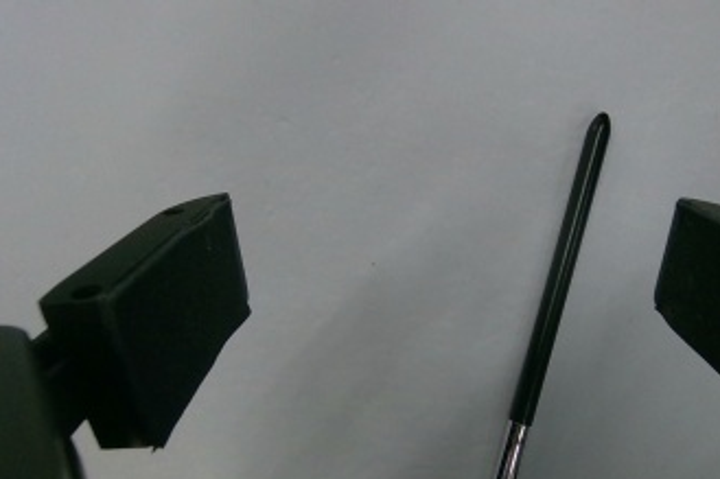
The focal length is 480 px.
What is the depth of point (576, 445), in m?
0.152
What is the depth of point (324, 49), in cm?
16.4
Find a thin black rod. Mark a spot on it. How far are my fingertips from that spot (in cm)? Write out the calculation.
Where the fingertips would meet: pixel (445, 242), depth ≈ 10.8 cm
Thin black rod: pixel (600, 127), depth ≈ 15.4 cm
Ahead = object depth − fingertip depth = 15.4 − 10.8 = 4.6 cm
Right of the fingertips ≈ 5.2 cm
Down from the fingertips ≈ -3.9 cm
Total distance = √(ahead² + right² + down²) = √(4.6² + 5.2² + (-3.9)²) = 8.0 cm
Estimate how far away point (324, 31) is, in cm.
16.4
